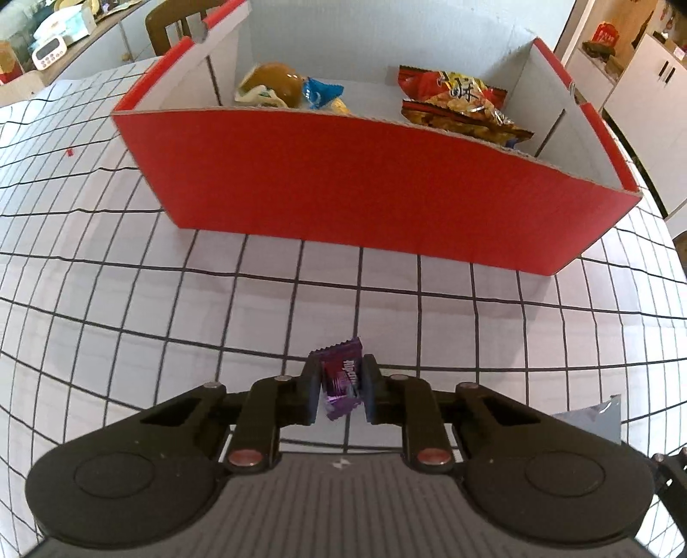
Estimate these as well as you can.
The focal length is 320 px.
The real-world distance between the surface at [208, 359] and the surface at [567, 164] is approximately 0.276 meters.
In the real scene, the surface at [219, 325] and the surface at [330, 92] are separated by 0.209 meters, point to point.
Of the surface at [330, 92] and the surface at [567, 164], the lower depth value goes to the surface at [567, 164].
The estimated distance from the surface at [399, 379] to the surface at [231, 357] is 0.112 meters.
The camera's distance to the surface at [399, 379] comes out to 0.101 meters.
The image puts the surface at [231, 357] at a depth of 0.176 meters.
Of the surface at [193, 416] and the surface at [208, 359], the more remote from the camera is the surface at [208, 359].
The surface at [219, 325] lies at roughly 0.183 meters from the camera.
